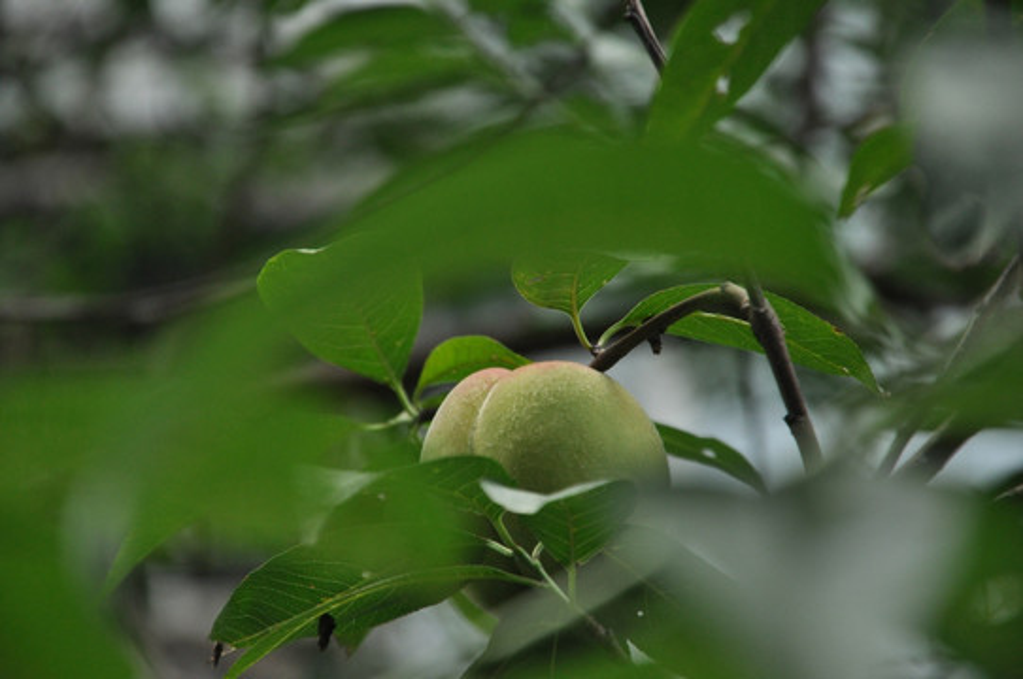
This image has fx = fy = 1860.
**Question:** the unripe green peach or the large green leaf at pixel (x=608, y=212) nearer to camera
Return JSON.
**Answer:** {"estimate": "large green leaf"}

**Question:** The point at (x=504, y=246) or the thin twig at pixel (x=784, y=374): which one is farther away from the camera? Return JSON.
**Answer:** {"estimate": "thin twig at pixel (x=784, y=374)"}

**Question:** Tell me which of the point at (x=223, y=472) and the small green leaf at pixel (x=738, y=334) sits nearer to the lens. Return JSON.
**Answer:** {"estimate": "point at (x=223, y=472)"}

**Question:** Kindly provide the distance between the small green leaf at pixel (x=738, y=334) and the unripe green peach at pixel (x=550, y=427). I need it in mm. Return JSON.
**Answer:** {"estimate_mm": 82}

**Question:** distance from camera to the point at (x=504, y=546) (mm)? Return JSON.
**Answer:** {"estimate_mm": 462}

**Question:** Where along the depth axis is the point at (x=559, y=274), counting from the camera (mm)? Return JSON.
**Answer:** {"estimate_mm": 501}

